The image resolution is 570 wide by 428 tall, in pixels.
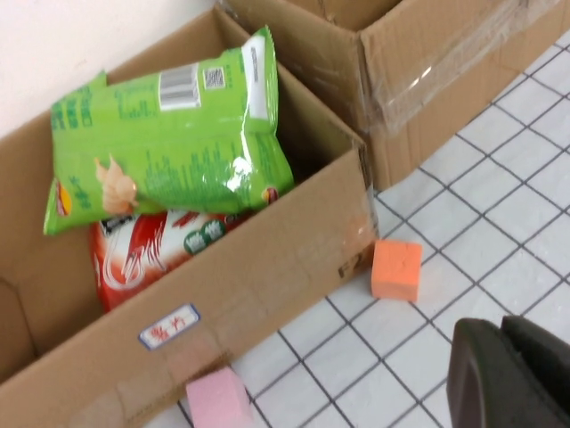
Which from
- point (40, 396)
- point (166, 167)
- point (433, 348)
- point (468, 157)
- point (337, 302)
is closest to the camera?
point (40, 396)

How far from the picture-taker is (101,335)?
32.1 centimetres

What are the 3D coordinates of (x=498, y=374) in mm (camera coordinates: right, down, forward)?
(35, 25, 87)

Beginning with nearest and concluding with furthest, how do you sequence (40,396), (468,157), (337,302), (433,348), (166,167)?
(40,396) → (166,167) → (433,348) → (337,302) → (468,157)

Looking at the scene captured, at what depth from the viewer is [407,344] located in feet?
1.412

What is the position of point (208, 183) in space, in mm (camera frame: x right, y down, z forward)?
(-50, -26, 370)

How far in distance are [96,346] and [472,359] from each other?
0.276 m

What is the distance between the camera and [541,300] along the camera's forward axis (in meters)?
0.423

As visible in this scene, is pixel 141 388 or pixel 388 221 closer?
pixel 141 388

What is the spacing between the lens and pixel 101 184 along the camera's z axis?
0.395m

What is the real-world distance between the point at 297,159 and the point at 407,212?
11.3 centimetres

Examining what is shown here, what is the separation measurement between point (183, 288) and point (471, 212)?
0.276 metres

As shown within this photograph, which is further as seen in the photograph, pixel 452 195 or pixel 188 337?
pixel 452 195

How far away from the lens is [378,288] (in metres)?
0.438

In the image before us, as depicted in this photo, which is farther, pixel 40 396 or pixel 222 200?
pixel 222 200

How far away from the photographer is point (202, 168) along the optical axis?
1.209ft

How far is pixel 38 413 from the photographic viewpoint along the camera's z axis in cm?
34.3

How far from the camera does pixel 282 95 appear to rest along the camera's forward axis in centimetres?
42.5

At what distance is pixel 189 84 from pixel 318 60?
9.4 centimetres

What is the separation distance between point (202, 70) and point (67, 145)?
119mm

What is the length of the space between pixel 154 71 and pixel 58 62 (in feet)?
0.254

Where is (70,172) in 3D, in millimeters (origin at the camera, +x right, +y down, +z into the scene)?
(-157, -36, 404)

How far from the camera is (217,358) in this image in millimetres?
431
